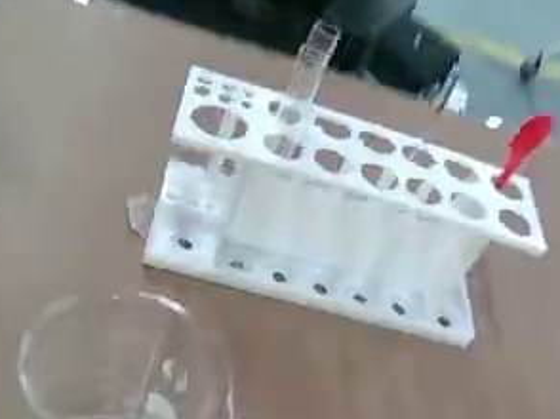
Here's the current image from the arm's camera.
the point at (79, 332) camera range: 39.6 cm.
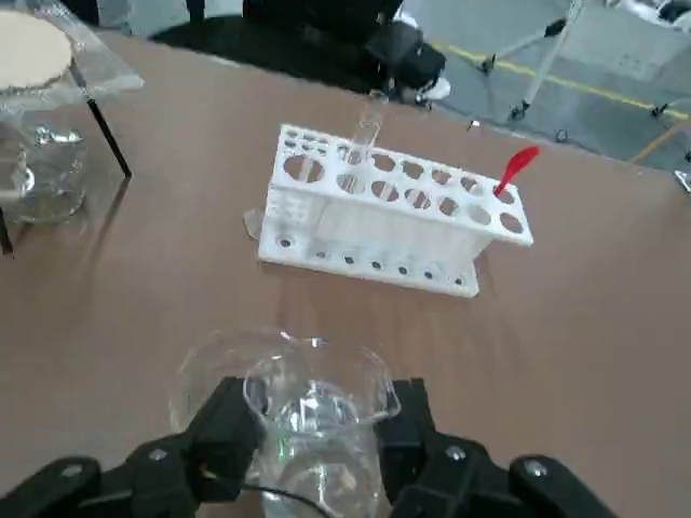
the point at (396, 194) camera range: 34.2 cm.
